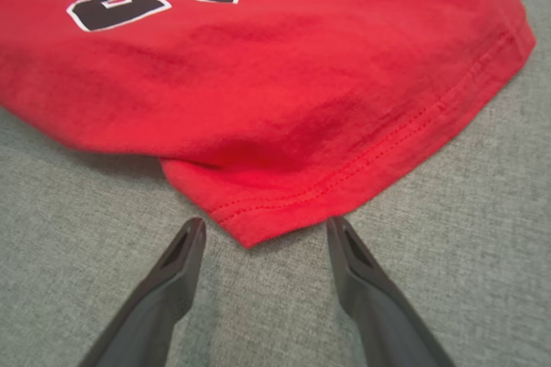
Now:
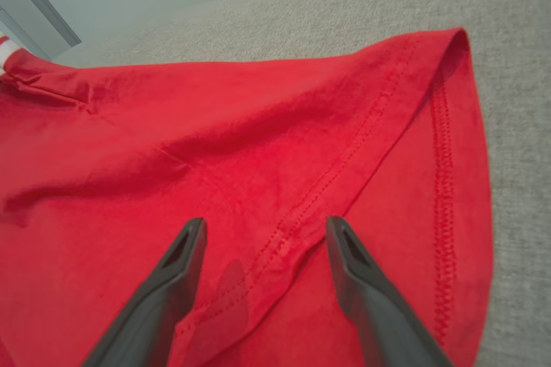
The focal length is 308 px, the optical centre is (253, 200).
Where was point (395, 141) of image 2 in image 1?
[469, 109]
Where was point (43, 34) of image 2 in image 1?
out of view
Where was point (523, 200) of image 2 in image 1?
out of view
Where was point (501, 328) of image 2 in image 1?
out of view
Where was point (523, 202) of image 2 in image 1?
out of view
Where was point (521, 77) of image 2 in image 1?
out of view
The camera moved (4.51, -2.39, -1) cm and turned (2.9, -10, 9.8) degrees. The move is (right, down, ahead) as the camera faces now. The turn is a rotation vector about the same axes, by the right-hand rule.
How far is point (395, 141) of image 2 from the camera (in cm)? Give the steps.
In image 1: (469, 109)
Lens distortion: small
Without the rotation = (469, 109) rotated by (-2.9, 10, -9.8) degrees = (535, 69)
Shift in x = 535 - 395 = 140 px
Pixels from centre = 535 - 253 = 282 px
Depth = (focal length × move right - pixels from centre × move ahead) / shift = (308 × 4.51 - 282 × (-1)) / 140 = (1389.08 - (-282)) / 140 = 1671.08 / 140 = 11.9 cm
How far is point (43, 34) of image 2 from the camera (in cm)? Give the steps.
In image 1: out of view, so can't triangulate
Estimated depth ≈ 82.8 cm
